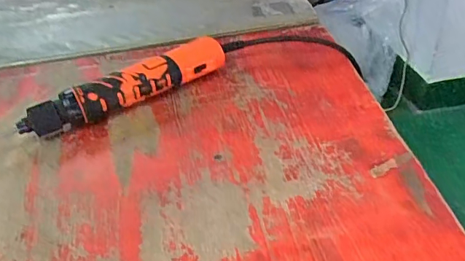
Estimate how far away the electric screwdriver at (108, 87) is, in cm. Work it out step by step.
Edges: (17, 131), (224, 50)
Real size parallel to the image plane ≈ 24.1 cm
Apparent size = √((224 - 17)² + (131 - 50)²) = 222 px
Focal length ≈ 450 px
Depth = focal length · real size / apparent size = 450 · 24.1 / 222 = 48.9 cm
